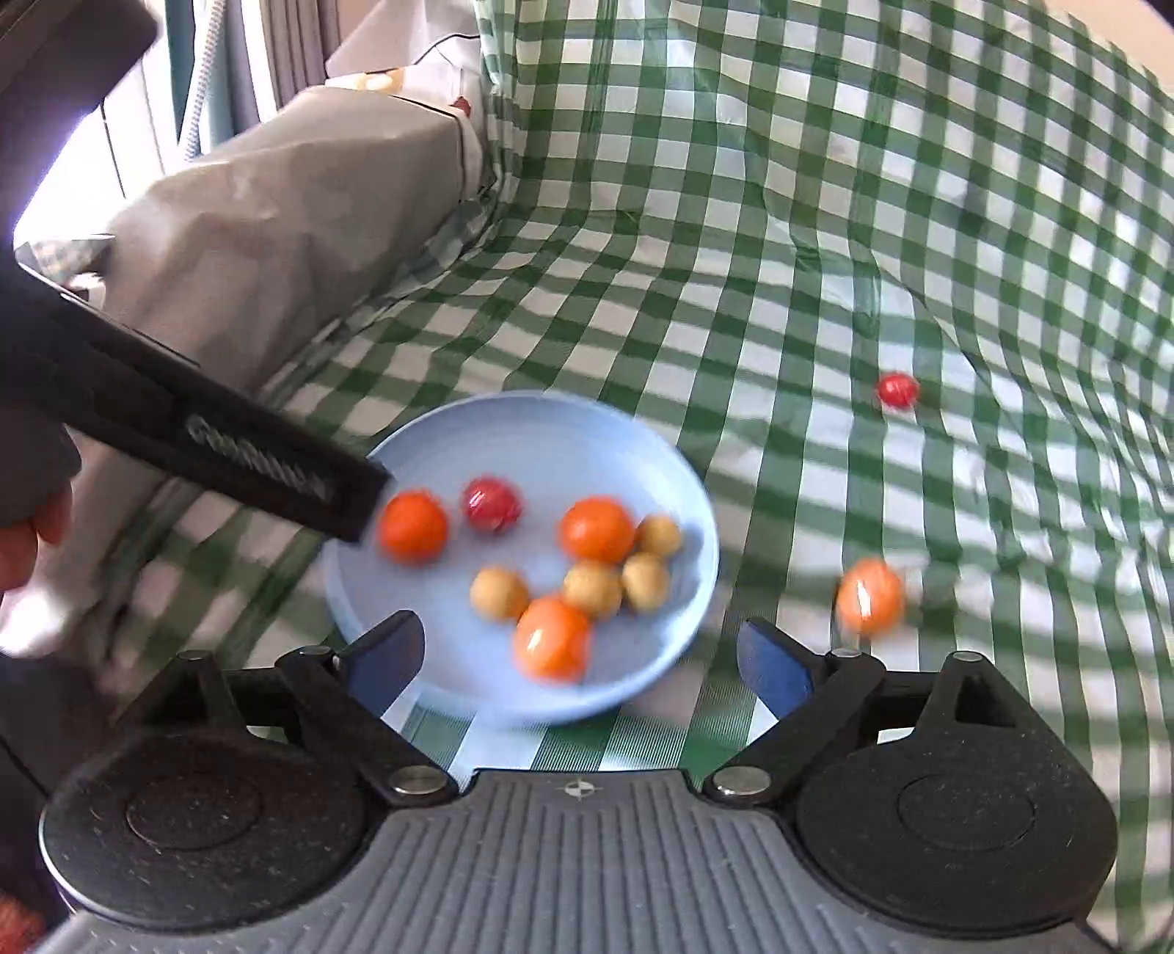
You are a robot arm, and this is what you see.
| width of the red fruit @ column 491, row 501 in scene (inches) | 1.2 |
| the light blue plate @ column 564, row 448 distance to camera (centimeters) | 32.7 |
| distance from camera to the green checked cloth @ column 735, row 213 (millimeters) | 475 |
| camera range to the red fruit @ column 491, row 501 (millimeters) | 280 |
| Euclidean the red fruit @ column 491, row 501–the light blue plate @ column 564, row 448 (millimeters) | 67 |
